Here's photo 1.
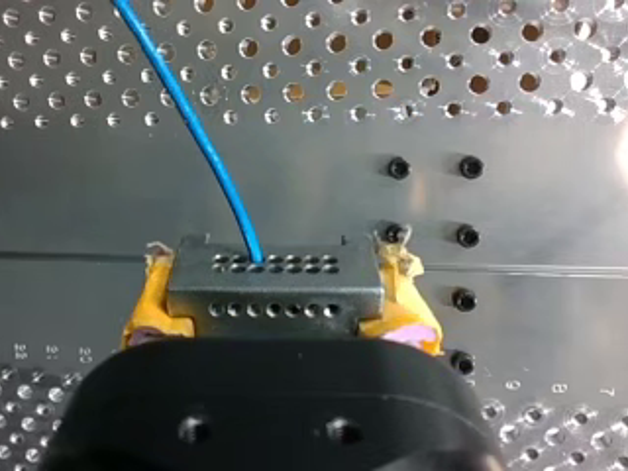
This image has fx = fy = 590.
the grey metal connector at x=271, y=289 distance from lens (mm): 115
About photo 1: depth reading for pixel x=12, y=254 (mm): 310
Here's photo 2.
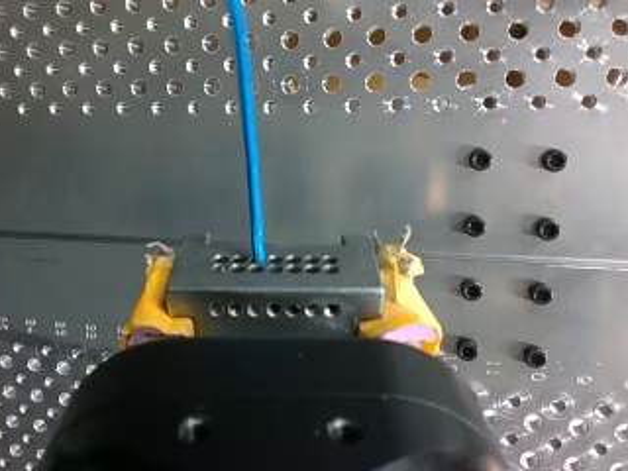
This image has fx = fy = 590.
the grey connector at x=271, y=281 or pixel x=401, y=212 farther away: pixel x=401, y=212
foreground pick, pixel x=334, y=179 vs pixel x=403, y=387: pixel x=403, y=387
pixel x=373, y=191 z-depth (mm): 285
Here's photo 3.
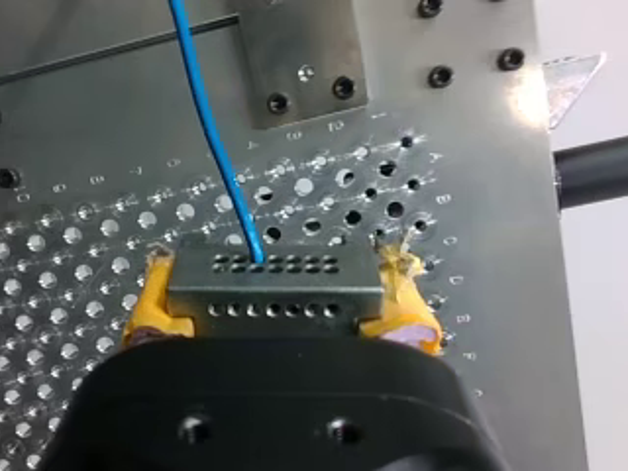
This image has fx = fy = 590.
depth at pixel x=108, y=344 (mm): 305
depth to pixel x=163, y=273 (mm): 126
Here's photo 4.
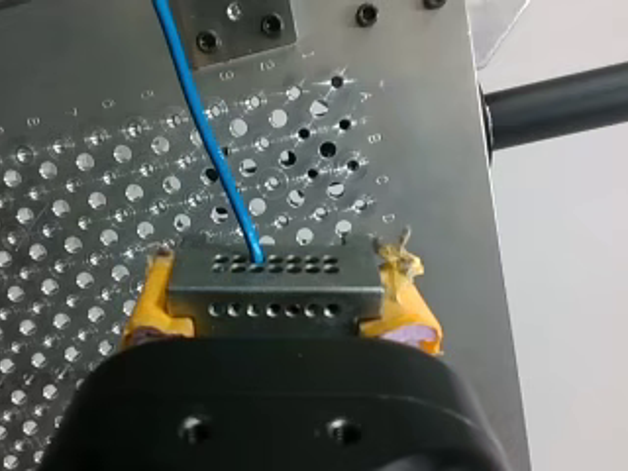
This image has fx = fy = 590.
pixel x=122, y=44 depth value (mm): 275
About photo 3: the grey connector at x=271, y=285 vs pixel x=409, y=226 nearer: grey connector at x=271, y=285
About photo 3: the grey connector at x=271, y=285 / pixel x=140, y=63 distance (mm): 196
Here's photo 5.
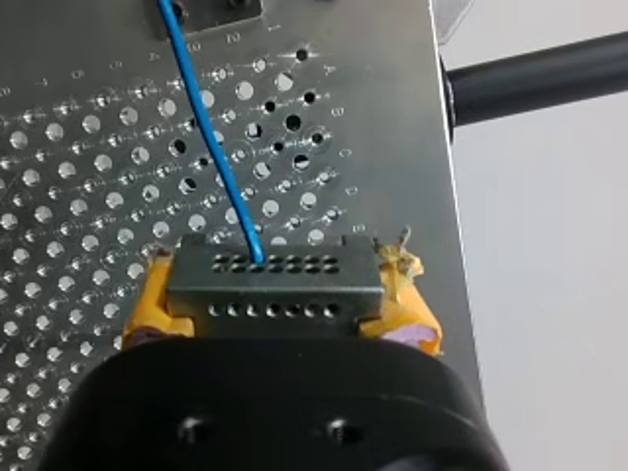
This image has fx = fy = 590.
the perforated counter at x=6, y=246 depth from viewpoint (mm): 312
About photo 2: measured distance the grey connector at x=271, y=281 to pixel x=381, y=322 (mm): 23
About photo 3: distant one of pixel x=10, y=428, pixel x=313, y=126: pixel x=10, y=428
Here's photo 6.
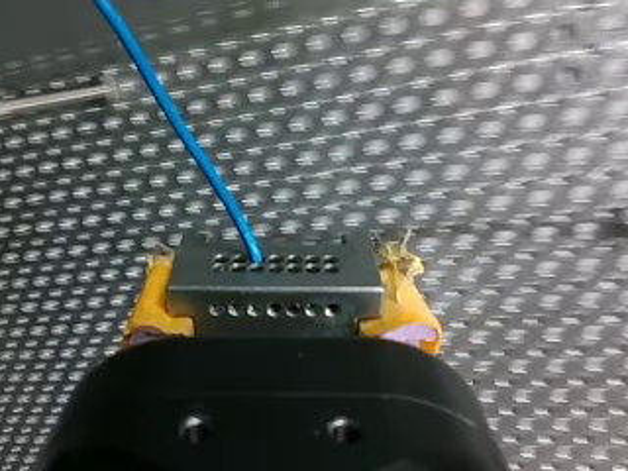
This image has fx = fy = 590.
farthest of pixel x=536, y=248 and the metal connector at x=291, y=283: pixel x=536, y=248
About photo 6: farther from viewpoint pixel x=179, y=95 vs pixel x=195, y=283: pixel x=179, y=95
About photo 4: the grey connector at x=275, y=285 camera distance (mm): 116
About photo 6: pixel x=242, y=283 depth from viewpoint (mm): 116
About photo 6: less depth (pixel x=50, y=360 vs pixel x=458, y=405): pixel x=458, y=405
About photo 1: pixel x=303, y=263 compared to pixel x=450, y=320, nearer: pixel x=303, y=263
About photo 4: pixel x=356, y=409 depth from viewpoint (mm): 75
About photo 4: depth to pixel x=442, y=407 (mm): 77
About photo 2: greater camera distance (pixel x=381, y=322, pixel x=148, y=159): pixel x=148, y=159
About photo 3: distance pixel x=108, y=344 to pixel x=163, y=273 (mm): 201
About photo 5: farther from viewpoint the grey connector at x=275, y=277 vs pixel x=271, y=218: pixel x=271, y=218
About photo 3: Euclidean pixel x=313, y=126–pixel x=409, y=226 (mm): 66
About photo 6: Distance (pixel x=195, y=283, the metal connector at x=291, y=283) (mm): 19
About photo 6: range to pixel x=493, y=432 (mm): 376
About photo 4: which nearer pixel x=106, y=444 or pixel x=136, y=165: pixel x=106, y=444
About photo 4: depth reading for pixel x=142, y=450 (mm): 68
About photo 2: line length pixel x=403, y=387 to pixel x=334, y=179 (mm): 213
